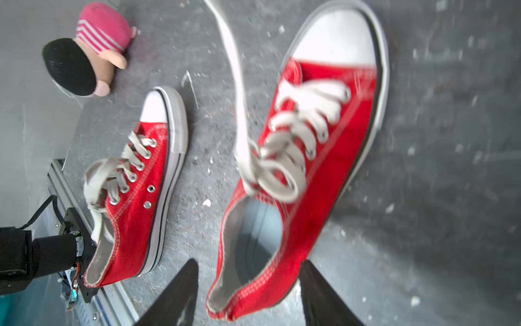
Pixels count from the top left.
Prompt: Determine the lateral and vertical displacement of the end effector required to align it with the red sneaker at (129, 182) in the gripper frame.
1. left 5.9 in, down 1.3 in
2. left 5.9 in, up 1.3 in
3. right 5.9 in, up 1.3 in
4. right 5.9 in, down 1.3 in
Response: 1

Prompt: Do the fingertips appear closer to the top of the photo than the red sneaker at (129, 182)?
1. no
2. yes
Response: 1

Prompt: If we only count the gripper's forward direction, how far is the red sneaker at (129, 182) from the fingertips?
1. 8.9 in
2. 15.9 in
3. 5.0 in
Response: 3

